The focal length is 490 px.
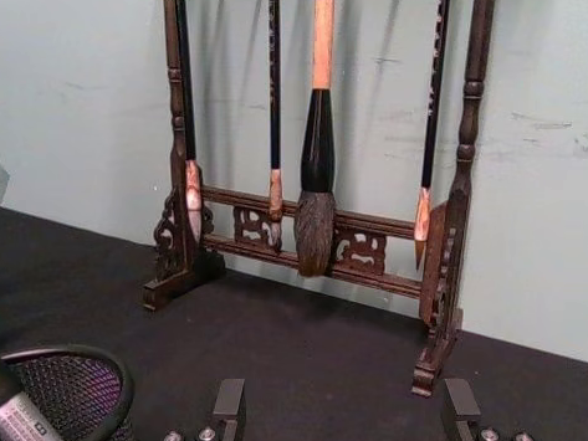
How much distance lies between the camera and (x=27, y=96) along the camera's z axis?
2.144ft

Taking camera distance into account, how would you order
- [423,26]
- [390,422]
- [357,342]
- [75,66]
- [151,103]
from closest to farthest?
[390,422] → [423,26] → [357,342] → [151,103] → [75,66]

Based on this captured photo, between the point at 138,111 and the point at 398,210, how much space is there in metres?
0.32

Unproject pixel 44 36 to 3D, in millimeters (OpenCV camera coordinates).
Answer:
(-296, -218, 604)

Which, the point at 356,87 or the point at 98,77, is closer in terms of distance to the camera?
the point at 356,87

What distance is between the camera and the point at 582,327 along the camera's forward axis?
356 millimetres

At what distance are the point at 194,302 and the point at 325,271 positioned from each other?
0.15 metres

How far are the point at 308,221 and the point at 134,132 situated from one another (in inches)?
11.68

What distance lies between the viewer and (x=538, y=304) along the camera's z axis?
0.37 meters

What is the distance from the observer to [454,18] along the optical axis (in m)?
0.35

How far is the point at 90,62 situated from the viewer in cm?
57.4

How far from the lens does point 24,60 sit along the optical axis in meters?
0.64

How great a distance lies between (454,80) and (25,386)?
1.080 feet

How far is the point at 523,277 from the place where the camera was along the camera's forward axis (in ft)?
1.22

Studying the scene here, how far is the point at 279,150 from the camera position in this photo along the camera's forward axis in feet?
1.26

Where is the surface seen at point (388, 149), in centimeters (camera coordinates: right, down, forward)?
(7.8, -5.8, 40.4)

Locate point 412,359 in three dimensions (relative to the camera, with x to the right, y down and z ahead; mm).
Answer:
(91, 107, 368)

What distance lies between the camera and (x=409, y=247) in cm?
40.5

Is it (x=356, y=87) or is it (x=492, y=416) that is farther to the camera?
(x=356, y=87)

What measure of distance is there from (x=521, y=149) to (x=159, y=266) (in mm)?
320

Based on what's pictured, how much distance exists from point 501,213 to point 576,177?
0.06 m

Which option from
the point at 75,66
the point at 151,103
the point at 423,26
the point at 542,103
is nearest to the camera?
the point at 542,103

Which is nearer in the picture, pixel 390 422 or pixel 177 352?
pixel 390 422
